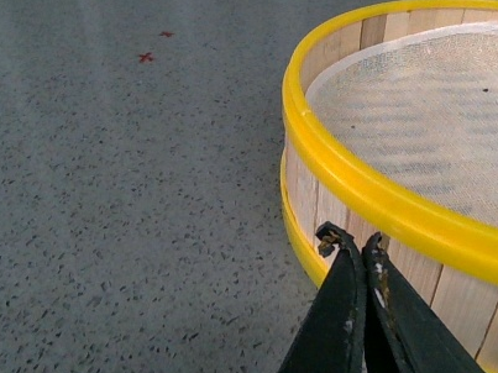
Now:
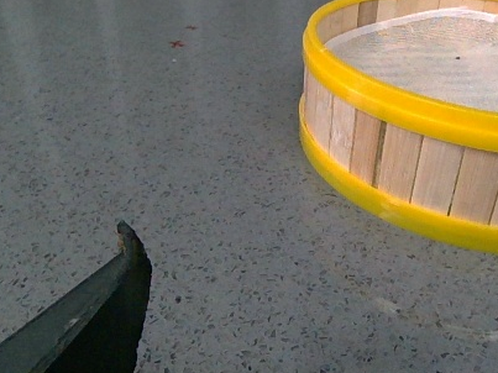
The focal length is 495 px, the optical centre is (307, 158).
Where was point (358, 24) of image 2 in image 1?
[361, 45]
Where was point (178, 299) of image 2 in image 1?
out of view
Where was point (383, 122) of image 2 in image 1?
[386, 235]
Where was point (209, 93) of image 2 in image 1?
[175, 131]
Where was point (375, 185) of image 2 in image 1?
hidden
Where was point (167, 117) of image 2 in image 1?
[117, 170]
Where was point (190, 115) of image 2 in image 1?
[147, 166]
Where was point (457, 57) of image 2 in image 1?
[485, 89]
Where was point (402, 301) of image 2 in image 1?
out of view
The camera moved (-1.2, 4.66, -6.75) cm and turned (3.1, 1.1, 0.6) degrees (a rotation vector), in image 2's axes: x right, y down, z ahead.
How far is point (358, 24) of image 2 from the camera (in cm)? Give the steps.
Match in image 1: (361, 45)
Lens distortion: small
With the camera's turn undone = (361, 45) rotated by (-3.1, -1.1, -0.6) degrees = (350, 73)
Shift in y = 73 - 24 = 49 px
Pixels from centre = 73 - 158 = -85 px
Depth = (focal length × move down - pixels from centre × move ahead) / shift = (495 × 4.66 - (-85) × (-6.75)) / 49 = (2306.7 - 573.75) / 49 = 1732.95 / 49 = 35.4 cm
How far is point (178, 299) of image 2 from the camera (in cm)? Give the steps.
Match in image 1: out of view, so can't triangulate
Depth by eye ≈ 19.1 cm
